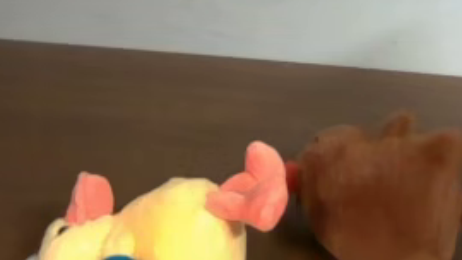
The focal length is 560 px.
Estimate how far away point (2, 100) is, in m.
0.501
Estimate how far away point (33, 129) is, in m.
0.464
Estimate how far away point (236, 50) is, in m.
0.633
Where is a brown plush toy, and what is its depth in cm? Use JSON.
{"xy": [377, 183], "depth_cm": 32.8}
